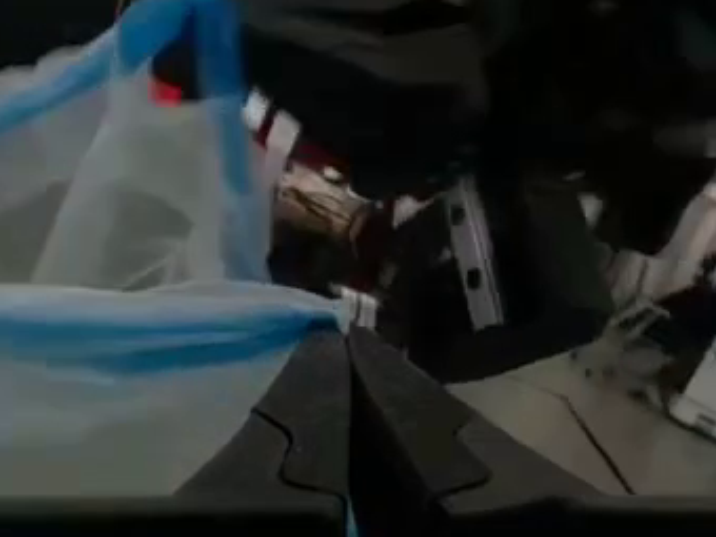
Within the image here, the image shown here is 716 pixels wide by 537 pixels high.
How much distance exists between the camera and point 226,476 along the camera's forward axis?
0.201ft

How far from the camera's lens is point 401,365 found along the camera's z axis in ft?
0.301

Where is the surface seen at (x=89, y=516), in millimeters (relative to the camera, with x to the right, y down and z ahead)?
(-14, 13, 34)

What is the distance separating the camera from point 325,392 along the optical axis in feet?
0.268

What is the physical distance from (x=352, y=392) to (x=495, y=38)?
0.569 ft

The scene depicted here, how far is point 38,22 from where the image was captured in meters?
3.894

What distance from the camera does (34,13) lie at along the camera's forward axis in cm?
388.0

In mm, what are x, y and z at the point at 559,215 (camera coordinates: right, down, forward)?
(66, -18, 234)

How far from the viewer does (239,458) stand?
6.5 centimetres

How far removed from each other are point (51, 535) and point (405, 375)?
5.8 cm

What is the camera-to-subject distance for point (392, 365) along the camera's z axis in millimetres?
91

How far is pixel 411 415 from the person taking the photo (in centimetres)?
7.6

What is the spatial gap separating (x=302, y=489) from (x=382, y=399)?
2.3cm

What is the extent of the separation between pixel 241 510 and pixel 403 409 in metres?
0.044

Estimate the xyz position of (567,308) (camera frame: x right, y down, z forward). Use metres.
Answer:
(0.067, 0.013, 0.229)

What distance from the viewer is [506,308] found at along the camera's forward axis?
23.5 cm
